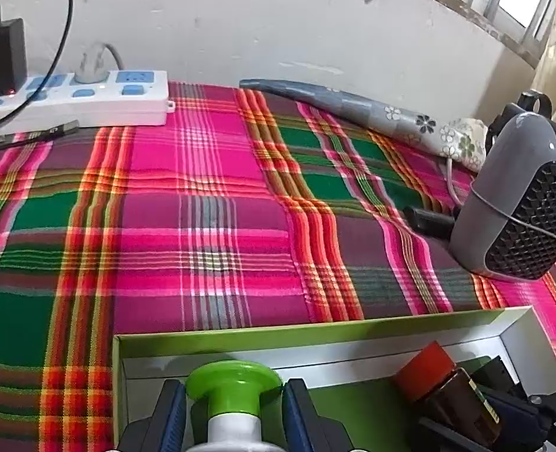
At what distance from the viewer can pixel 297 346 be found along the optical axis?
0.137 metres

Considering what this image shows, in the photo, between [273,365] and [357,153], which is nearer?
[273,365]

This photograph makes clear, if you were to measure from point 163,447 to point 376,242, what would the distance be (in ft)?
0.629

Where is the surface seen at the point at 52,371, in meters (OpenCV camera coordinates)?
(-0.092, 0.056, 0.118)

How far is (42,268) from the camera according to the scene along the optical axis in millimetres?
152

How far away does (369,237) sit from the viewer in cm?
23.4

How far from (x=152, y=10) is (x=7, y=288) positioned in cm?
40.0

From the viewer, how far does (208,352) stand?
0.125 meters

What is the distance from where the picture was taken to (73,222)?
17.7 centimetres

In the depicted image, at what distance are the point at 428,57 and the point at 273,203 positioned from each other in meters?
0.504

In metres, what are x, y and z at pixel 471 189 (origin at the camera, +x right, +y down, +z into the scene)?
(0.136, -0.031, 0.229)

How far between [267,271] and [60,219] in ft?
0.394

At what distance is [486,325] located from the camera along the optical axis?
185mm

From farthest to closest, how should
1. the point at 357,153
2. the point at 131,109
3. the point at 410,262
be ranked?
the point at 357,153 > the point at 131,109 > the point at 410,262

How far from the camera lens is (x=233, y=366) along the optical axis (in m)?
0.104

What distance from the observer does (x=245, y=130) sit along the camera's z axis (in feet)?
1.015

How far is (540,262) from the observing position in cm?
23.5

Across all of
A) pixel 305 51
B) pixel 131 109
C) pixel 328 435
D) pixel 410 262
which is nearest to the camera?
pixel 328 435

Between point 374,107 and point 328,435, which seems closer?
point 328,435

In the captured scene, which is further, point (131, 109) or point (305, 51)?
point (305, 51)

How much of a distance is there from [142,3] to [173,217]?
0.353 metres

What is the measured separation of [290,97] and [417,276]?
0.819 ft

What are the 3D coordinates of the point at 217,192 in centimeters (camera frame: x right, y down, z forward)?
(-3.8, -2.2, 23.0)
